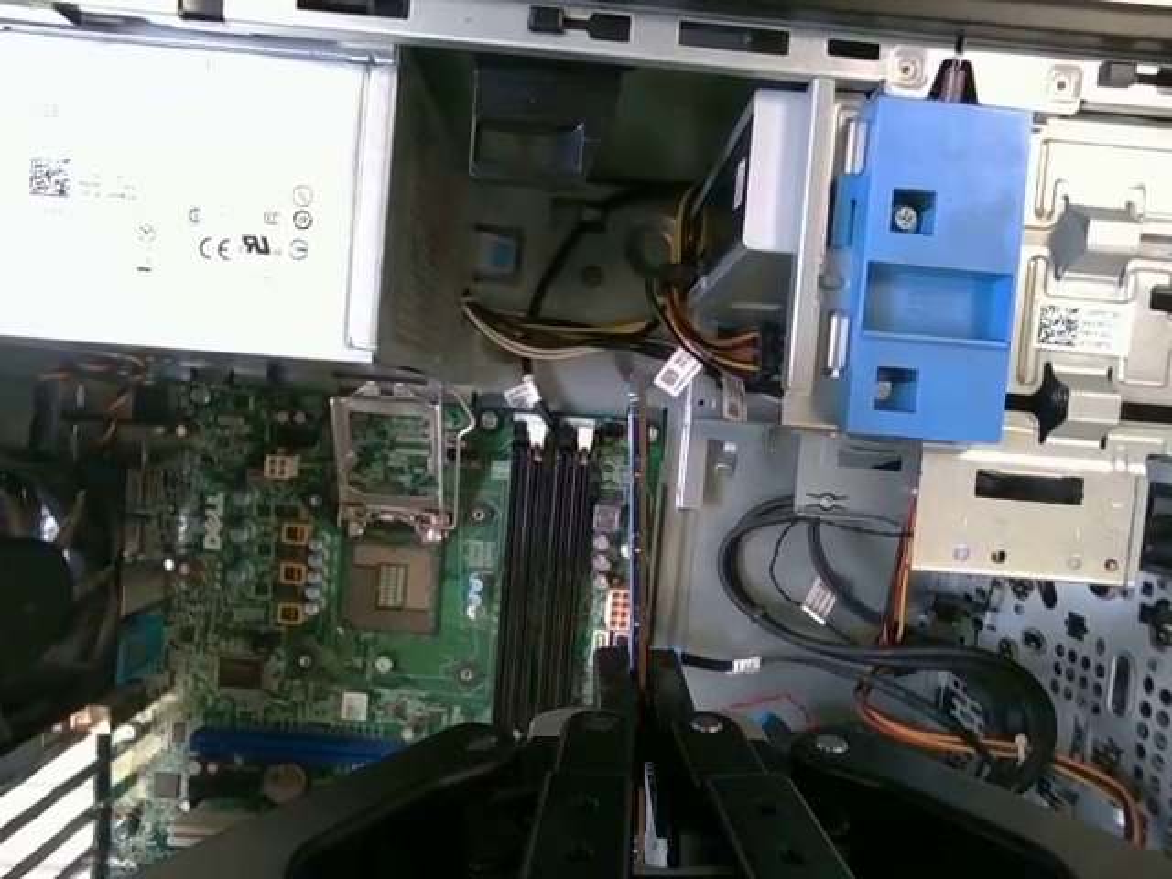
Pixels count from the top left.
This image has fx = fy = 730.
Question: Compared with panning left, does panning the camera right carry more or less chance of the blue drive bracket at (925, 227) blocking the middle of the view?
Answer: More.

Question: To find the blue drive bracket in a copy of this photo rotated 180 degrees, should you look on the left or right?
Answer: Left.

